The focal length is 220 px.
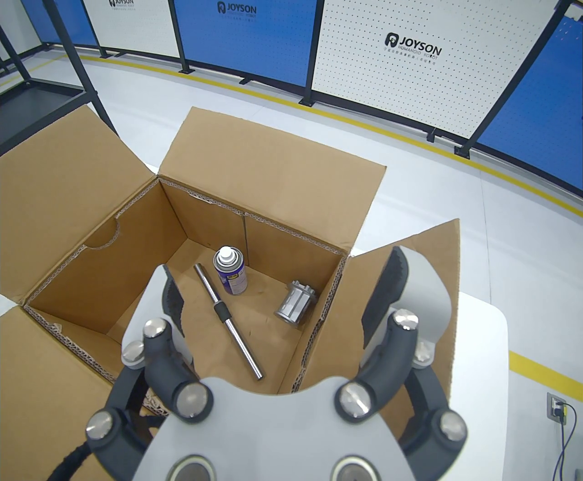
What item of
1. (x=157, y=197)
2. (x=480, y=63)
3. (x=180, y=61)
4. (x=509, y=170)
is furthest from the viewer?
(x=180, y=61)

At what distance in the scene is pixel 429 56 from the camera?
1504 mm

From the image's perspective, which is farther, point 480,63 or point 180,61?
point 180,61

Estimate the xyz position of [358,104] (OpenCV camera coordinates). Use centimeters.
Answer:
(65.1, -127.7, 198.2)

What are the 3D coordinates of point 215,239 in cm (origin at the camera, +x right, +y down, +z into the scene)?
(-12.8, -0.2, 38.4)

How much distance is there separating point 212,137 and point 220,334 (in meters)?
0.302

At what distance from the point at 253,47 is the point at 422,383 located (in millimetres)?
2725

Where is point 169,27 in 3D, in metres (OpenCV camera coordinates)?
(-1.250, -2.260, 2.093)

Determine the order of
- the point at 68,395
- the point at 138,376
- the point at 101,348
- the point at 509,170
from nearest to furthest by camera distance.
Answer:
1. the point at 138,376
2. the point at 68,395
3. the point at 101,348
4. the point at 509,170

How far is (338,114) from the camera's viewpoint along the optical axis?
201.0 cm

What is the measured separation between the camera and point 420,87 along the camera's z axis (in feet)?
5.496

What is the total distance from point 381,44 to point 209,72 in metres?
1.810

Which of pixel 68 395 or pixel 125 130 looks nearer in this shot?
pixel 68 395

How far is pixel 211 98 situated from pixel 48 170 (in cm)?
226.4

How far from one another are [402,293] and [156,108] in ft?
8.170

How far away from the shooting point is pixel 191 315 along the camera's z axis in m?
0.361

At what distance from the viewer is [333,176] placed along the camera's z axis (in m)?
0.281

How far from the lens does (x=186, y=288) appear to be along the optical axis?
0.384 m

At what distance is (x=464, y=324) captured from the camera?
386 mm

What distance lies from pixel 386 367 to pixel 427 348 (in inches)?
0.99

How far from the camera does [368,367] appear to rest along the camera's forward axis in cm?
6.8

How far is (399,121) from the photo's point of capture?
1.949 m
